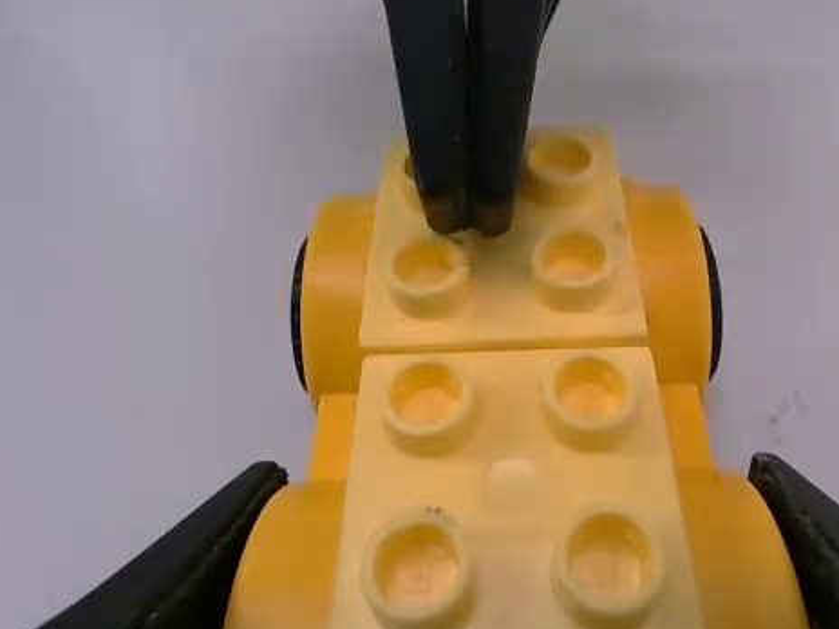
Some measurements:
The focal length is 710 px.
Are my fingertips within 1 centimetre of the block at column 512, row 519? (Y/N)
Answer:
N
